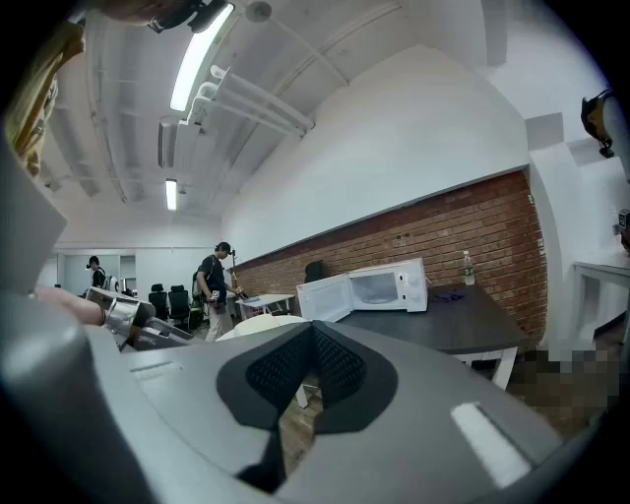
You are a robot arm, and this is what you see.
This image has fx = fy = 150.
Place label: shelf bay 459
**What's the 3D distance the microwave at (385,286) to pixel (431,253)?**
0.46 m

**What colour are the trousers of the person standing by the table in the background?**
The trousers are light beige.

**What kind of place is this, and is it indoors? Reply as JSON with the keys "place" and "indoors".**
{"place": "large room like a workshop or office", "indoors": true}

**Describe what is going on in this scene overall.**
A gripper's dark, textured fingers are in the foreground of a bright room with white walls and a section of brick. An open microwave and a clear bottle sit on a dark table. Further back, a person in a dark top and cap stands by another table, near some office chairs.

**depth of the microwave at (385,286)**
1.02 m

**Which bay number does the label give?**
Bay 459

